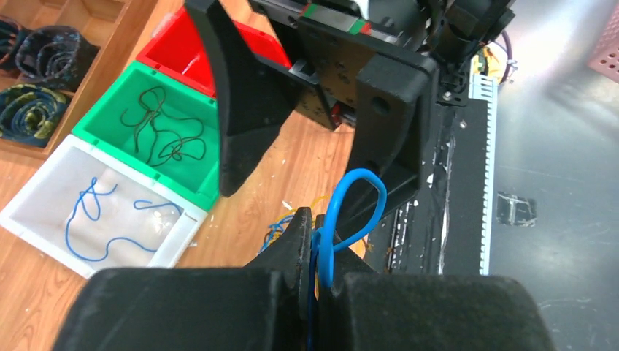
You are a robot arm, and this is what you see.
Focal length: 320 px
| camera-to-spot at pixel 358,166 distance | 13.9 centimeters |
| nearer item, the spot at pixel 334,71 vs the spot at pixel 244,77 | the spot at pixel 334,71 |
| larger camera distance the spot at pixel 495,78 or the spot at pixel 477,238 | the spot at pixel 495,78 |
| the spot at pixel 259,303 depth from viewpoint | 3.3 centimeters |
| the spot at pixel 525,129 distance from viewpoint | 48.9 centimeters |
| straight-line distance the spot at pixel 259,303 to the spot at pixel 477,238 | 46.5 centimeters |
